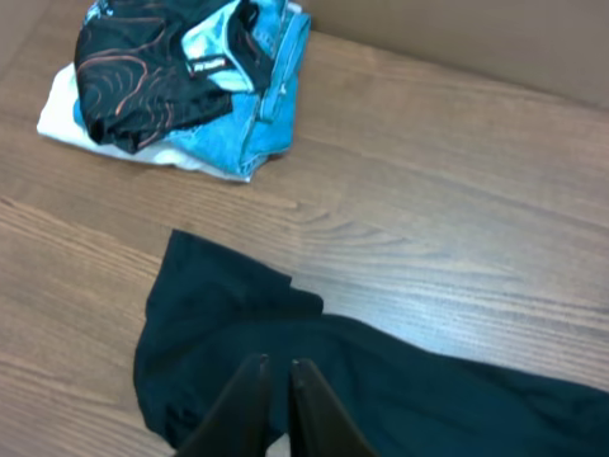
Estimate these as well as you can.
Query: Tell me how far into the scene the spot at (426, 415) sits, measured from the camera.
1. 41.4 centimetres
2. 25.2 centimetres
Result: 1. 41.4 centimetres
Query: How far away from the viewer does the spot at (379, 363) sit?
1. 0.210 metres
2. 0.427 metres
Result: 2. 0.427 metres
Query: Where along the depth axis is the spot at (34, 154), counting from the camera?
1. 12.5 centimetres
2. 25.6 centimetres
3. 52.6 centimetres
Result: 3. 52.6 centimetres
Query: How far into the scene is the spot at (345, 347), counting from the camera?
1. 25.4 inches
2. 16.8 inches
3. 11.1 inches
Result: 2. 16.8 inches
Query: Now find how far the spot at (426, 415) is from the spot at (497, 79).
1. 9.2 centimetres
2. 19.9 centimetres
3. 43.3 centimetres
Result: 3. 43.3 centimetres
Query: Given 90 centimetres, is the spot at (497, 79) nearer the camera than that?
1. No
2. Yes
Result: 2. Yes
